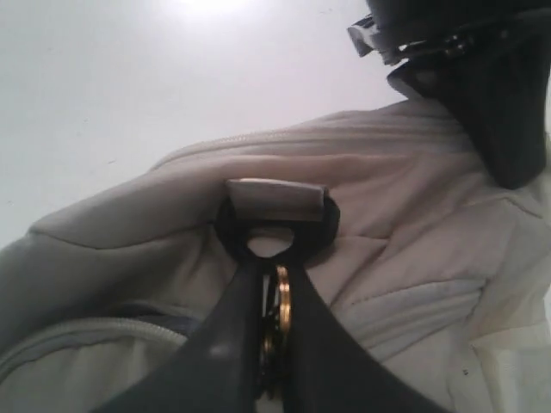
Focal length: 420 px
Q: Determine whether the spot at pixel column 195, row 119 is located at a distance greater than 90cm from the camera.
(A) No
(B) Yes
A: A
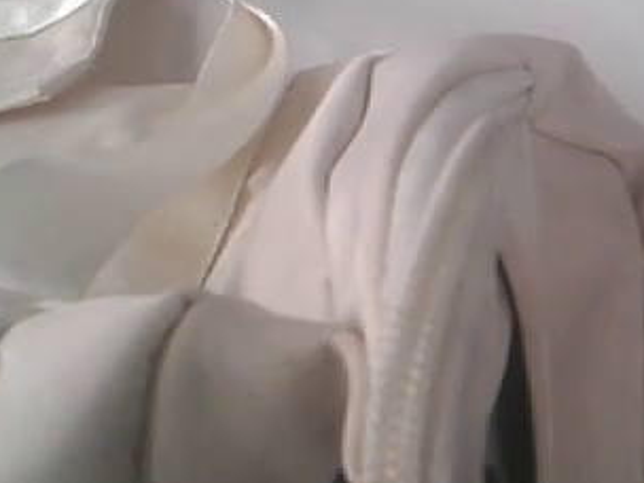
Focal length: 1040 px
Q: Determine whether the spot at pixel column 15, row 60 is located at a distance greater than 18cm from the camera.
(A) Yes
(B) No
A: A
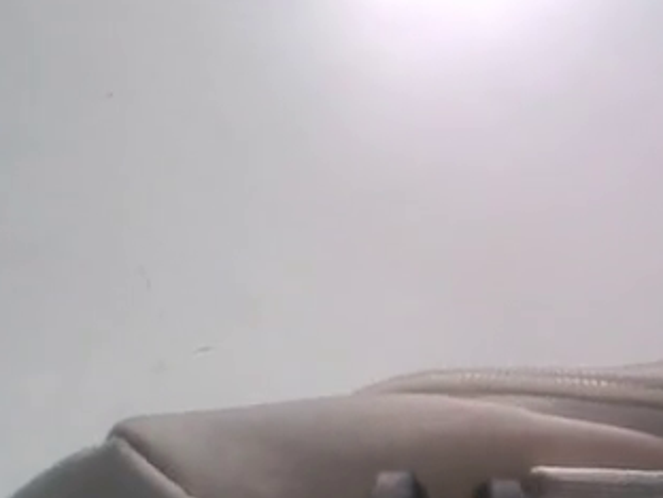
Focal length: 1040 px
Q: Determine whether the spot at pixel column 230, row 401 is located at a distance greater than 30cm from the camera.
(A) Yes
(B) No
A: A
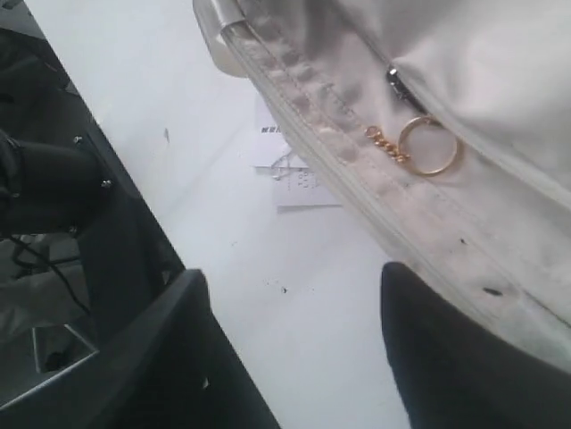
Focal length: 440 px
Q: Determine whether the spot at pixel column 343, row 42 is located at a distance greater than 10cm from the camera.
(A) No
(B) Yes
A: B
